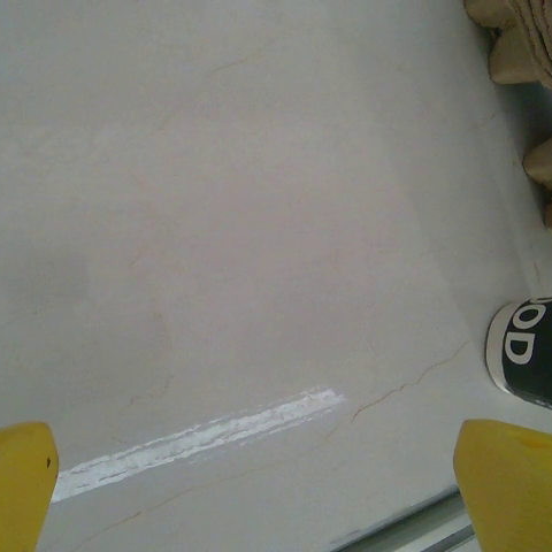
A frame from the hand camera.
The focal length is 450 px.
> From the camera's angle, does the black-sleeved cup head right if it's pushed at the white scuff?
No
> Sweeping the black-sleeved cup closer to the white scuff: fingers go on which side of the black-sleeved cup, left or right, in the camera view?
Right
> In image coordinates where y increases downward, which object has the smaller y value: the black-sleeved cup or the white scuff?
The black-sleeved cup
